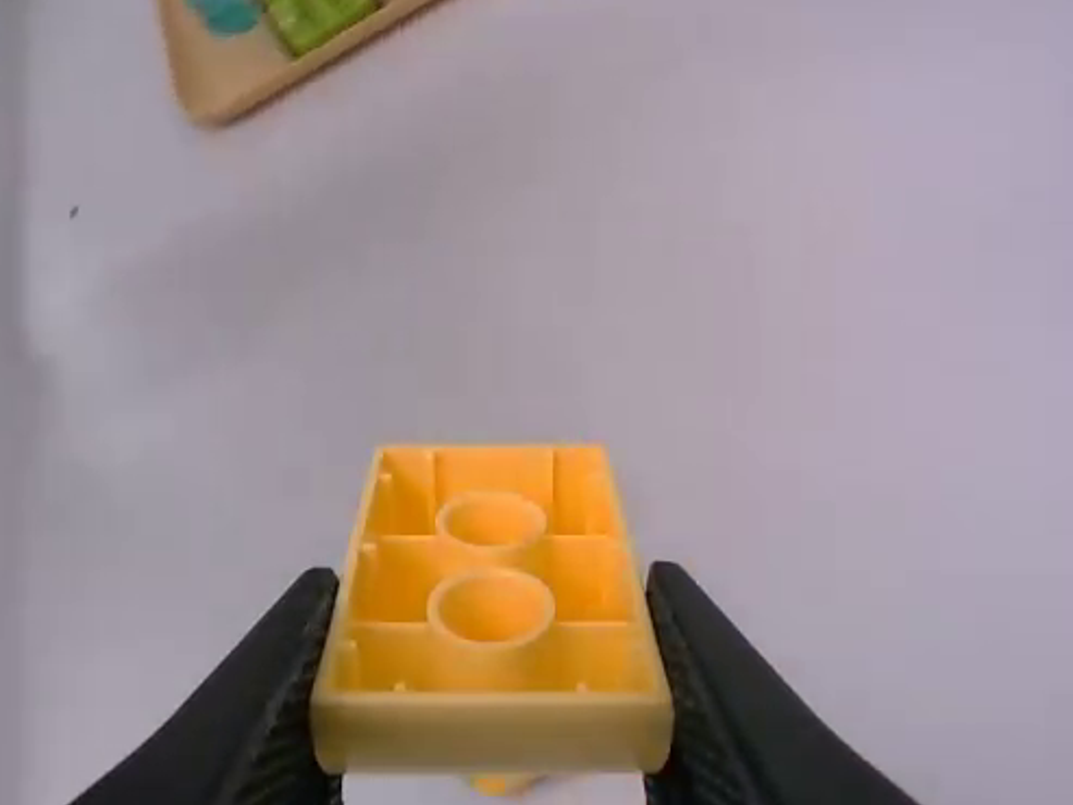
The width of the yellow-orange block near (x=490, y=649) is 3.1 centimeters.
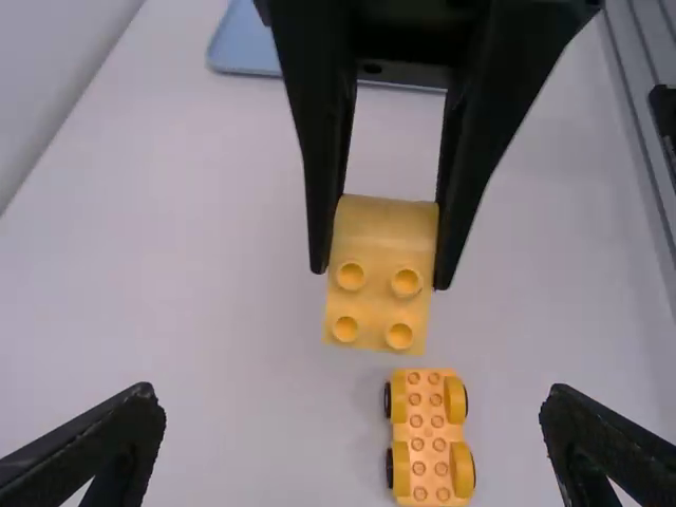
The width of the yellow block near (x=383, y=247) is 3.0 centimeters.
